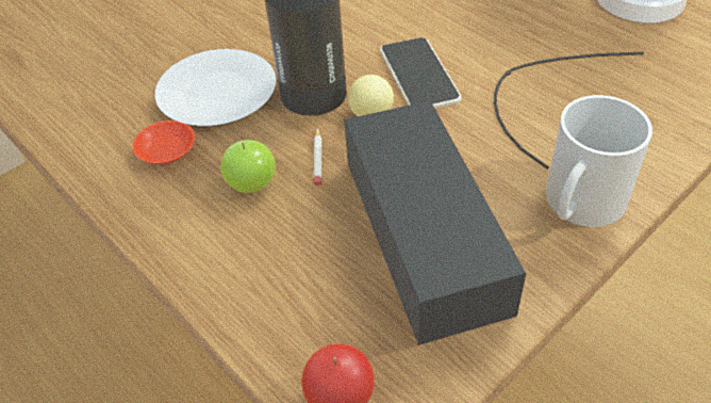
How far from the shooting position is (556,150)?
0.746m

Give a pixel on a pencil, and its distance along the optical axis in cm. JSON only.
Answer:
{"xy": [317, 159], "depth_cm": 84.6}

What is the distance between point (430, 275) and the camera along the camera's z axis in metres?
0.647

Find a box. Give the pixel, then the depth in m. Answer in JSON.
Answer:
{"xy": [432, 223], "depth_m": 0.688}

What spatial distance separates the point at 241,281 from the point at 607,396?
92.6 cm

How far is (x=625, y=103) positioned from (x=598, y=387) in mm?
826

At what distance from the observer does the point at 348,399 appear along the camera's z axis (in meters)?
0.601

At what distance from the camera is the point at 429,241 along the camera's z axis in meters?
0.673

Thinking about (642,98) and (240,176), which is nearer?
(240,176)

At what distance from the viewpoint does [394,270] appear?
2.336 ft

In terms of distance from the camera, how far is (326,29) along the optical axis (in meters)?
0.825

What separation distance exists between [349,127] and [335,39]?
12.9 centimetres

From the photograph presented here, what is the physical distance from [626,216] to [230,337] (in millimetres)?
443

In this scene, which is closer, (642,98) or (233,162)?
(233,162)

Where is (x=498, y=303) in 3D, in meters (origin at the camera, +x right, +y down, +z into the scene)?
(0.135, 0.096, 0.668)

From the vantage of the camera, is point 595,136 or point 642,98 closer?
point 595,136

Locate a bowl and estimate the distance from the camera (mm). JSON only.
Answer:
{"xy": [163, 142], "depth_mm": 887}

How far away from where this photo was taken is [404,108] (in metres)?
0.802

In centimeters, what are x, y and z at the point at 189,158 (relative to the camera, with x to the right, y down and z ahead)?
(-20.2, -5.3, 87.1)

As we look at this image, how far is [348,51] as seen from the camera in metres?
1.000
